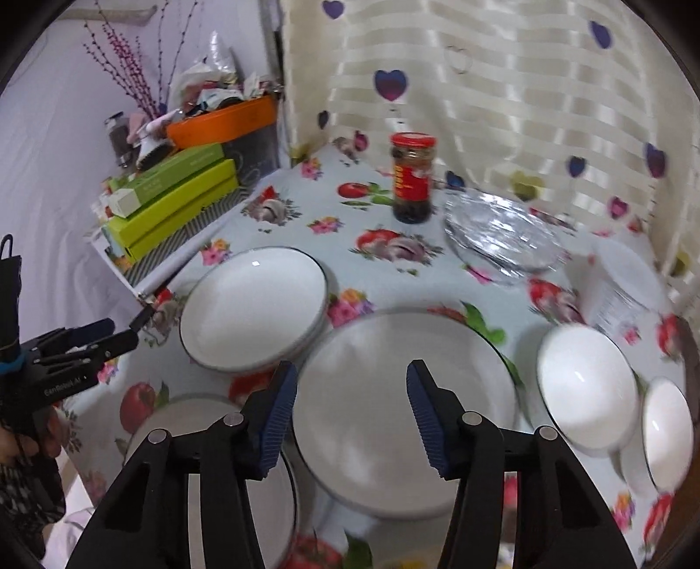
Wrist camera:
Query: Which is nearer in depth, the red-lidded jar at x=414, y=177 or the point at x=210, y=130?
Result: Of the red-lidded jar at x=414, y=177 and the point at x=210, y=130, the lower depth value goes to the red-lidded jar at x=414, y=177.
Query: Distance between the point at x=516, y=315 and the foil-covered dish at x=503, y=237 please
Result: As the crow flies, the point at x=516, y=315 to the foil-covered dish at x=503, y=237 is 155 millimeters.
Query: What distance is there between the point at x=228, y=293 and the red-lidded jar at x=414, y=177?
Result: The distance of the point at x=228, y=293 from the red-lidded jar at x=414, y=177 is about 297 millimeters.
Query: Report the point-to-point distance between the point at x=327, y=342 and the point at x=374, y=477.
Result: In the real scene, the point at x=327, y=342 and the point at x=374, y=477 are separated by 121 millimeters, point to point.
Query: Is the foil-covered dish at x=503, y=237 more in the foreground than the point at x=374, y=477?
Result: no
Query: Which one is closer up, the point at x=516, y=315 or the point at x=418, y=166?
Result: Looking at the point at x=516, y=315 and the point at x=418, y=166, the camera sits closer to the point at x=516, y=315.
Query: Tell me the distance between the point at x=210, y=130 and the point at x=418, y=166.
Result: The distance separating the point at x=210, y=130 and the point at x=418, y=166 is roughly 441 millimeters.
